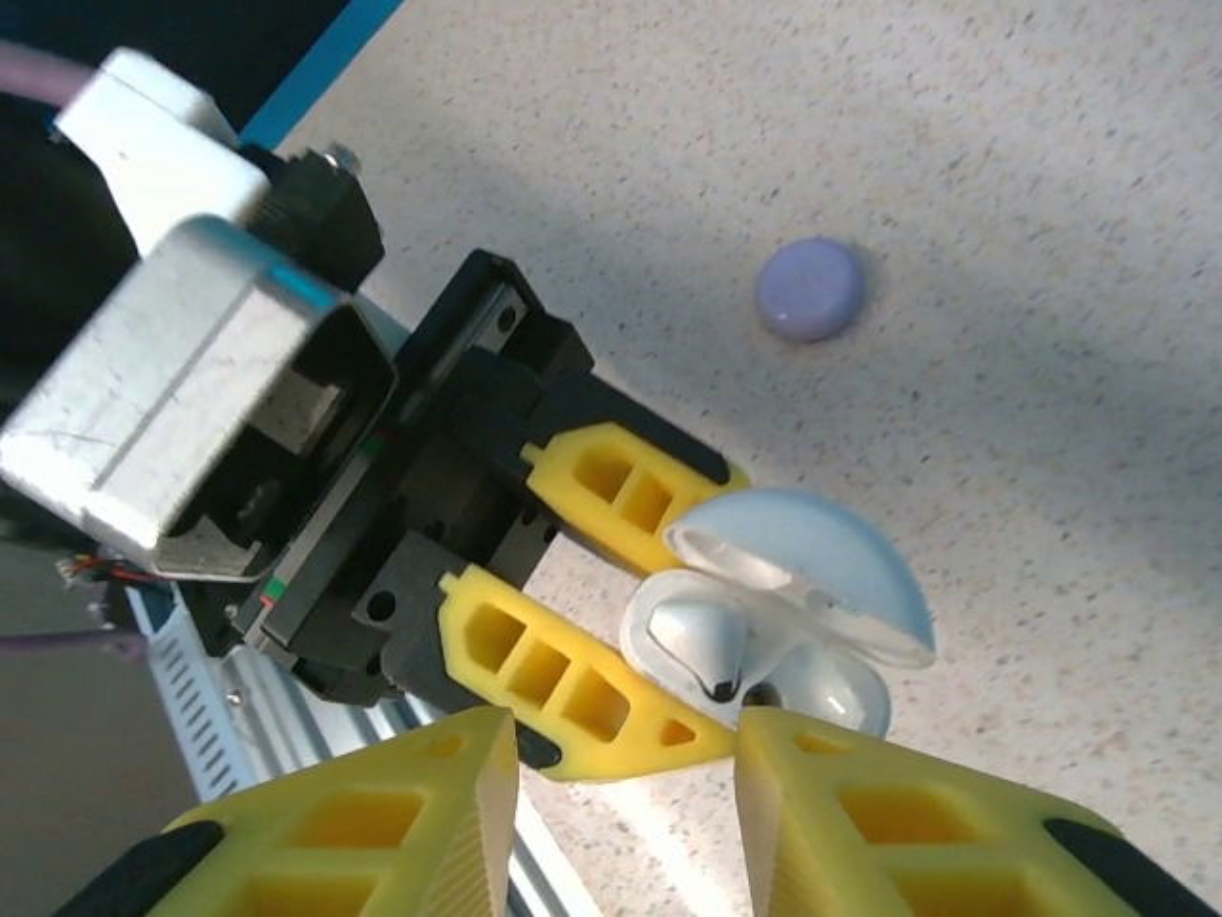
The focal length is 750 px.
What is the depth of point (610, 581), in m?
0.362
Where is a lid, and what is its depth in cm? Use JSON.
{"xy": [791, 545], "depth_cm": 11.9}
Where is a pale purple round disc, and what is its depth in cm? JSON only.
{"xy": [812, 285], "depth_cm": 34.2}
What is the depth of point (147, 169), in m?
0.106
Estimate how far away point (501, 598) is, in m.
0.138
